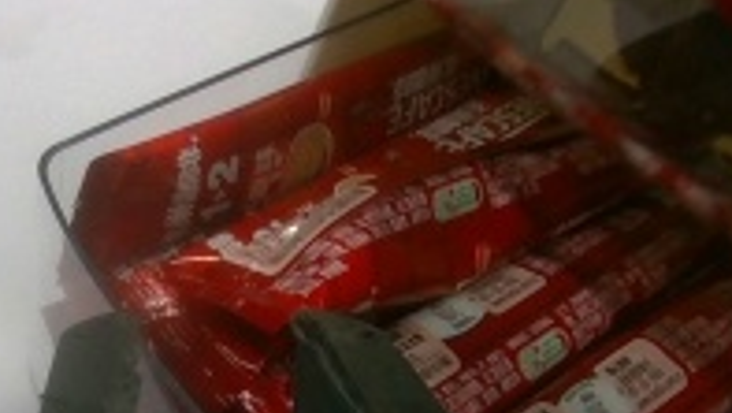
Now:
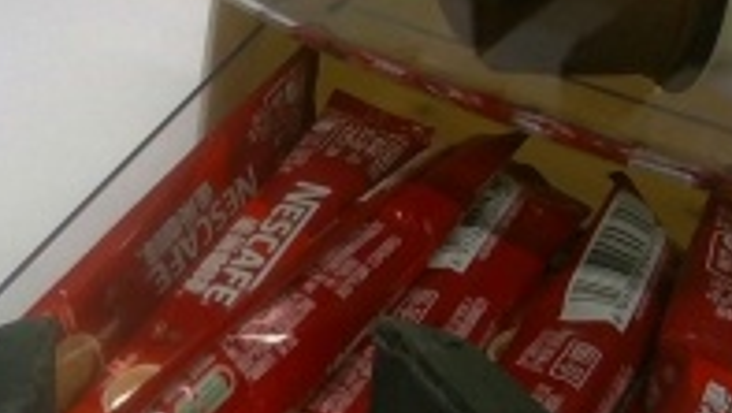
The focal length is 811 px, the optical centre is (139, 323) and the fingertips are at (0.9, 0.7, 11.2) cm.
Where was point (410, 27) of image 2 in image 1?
[571, 36]
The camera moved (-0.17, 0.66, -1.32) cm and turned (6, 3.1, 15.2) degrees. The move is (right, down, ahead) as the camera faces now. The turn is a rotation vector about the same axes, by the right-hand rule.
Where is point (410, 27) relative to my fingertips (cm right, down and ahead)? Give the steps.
Same point in image 1: (571, 36)
Lens distortion: small
With the camera's turn undone = (571, 36) rotated by (-6, -3.1, -15.2) degrees = (429, 43)
Disparity in x = 429 - 410 = 19 px
Pixels from centre = 429 - 139 = 290 px
Depth = (focal length × move right - pixels from centre × move ahead) / disparity = (811 × (-0.17) - 290 × (-1.32)) / 19 = (-137.87 - (-382.8)) / 19 = 244.93 / 19 = 12.9 cm
Right of the camera = (x - centre x) × depth / focal length = (410 - 139) × 12.9 / 811 = 4.3 cm
Down from the camera = (y - centre y) × depth / focal length = (27 - 323) × 12.9 / 811 = -4.7 cm
From the fingertips = (right, down, depth) - fingertips = (4.3, -4.7, 12.9) - (0.9, 0.7, 11.2) = (3.4, -5.4, 1.7) cm
Would closing now pinch that exact spot? no
